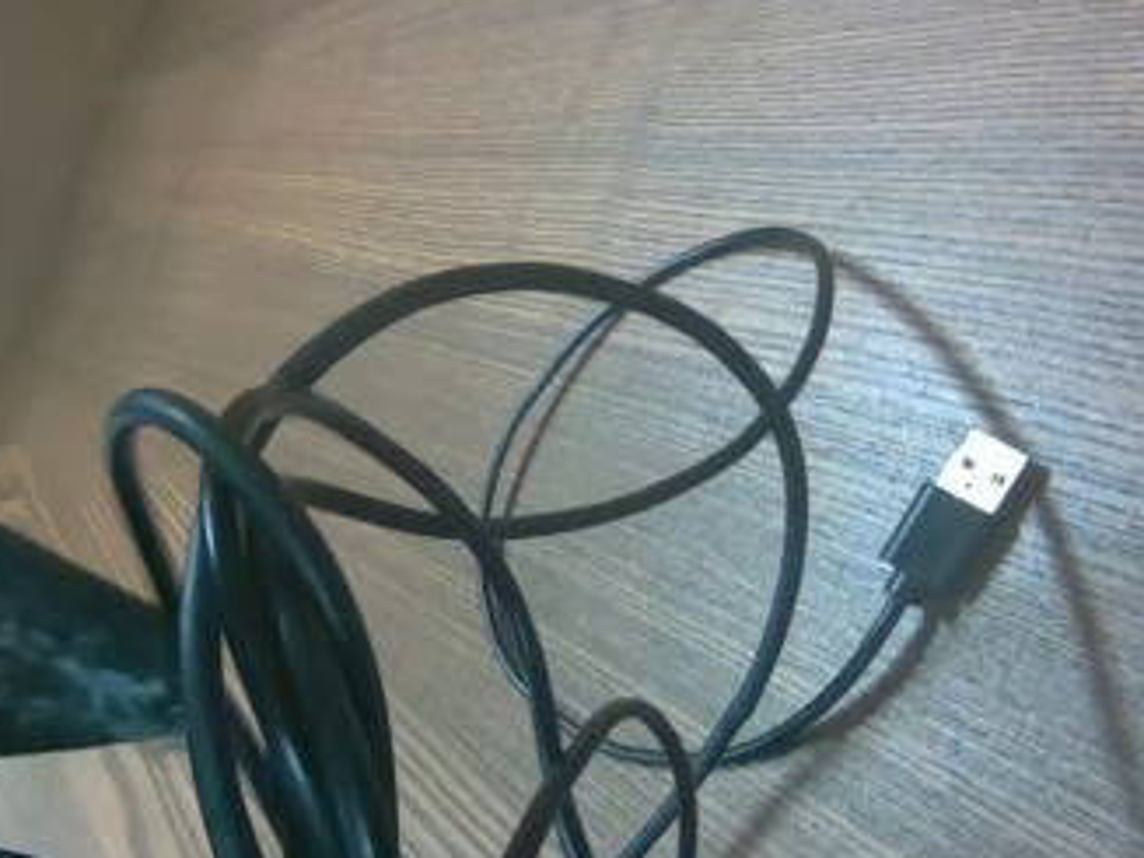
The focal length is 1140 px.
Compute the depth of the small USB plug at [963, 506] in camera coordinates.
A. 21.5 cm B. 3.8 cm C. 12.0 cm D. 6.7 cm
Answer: A. 21.5 cm
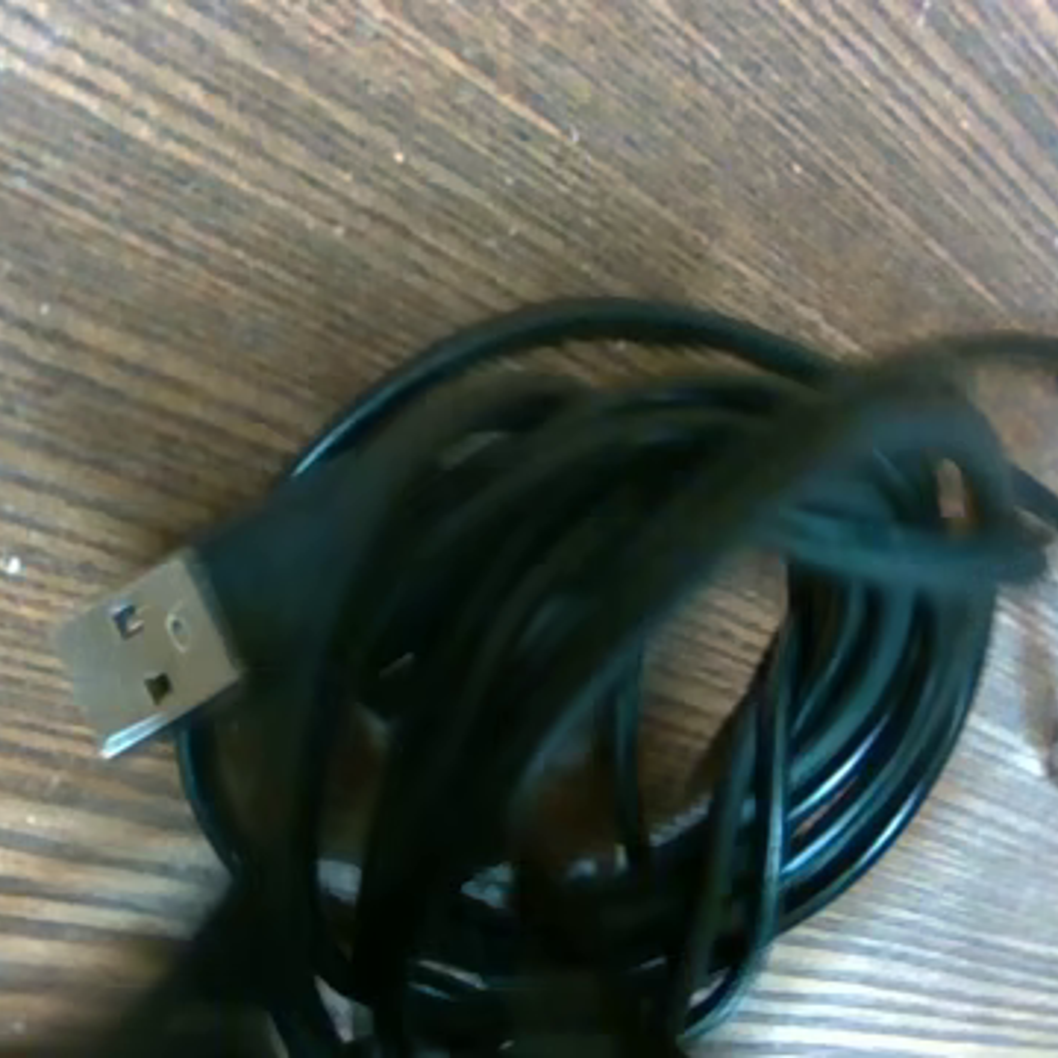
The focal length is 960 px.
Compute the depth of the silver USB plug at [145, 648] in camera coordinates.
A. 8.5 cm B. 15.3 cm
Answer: A. 8.5 cm
